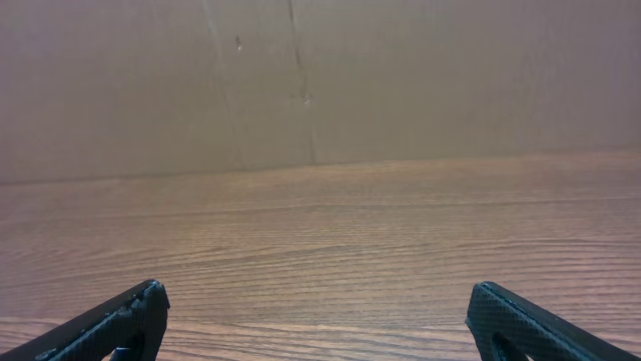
Work out how far the brown wall at 321,81 is from point 45,53. [millimeters] -> 532 mm
Work out how far point 49,117 is from point 120,98. [millimeters] -> 184 mm
Work out how far point 300,330 is from point 104,333. [millimeters] -> 264 mm
Work out how far point 133,314 is from point 46,126. [millimeters] -> 828 mm
Is the brown wall at 321,81 further away from the camera than point 133,314? True or false? -> true
